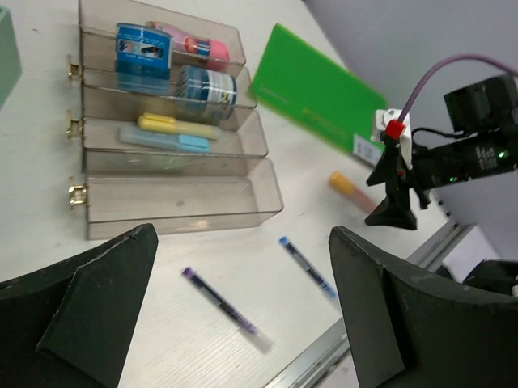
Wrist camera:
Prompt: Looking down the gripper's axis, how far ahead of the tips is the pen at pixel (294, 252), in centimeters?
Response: about 15 centimeters

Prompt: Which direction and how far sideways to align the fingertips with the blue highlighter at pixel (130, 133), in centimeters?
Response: 15 centimeters to the left

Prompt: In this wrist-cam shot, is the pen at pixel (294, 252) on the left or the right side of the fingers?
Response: right

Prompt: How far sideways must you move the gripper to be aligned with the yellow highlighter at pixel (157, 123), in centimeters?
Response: 12 centimeters to the left

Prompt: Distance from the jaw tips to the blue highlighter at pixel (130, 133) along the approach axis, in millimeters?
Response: about 235 millimeters

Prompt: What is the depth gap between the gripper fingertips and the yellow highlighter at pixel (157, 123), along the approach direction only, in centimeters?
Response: about 25 centimeters

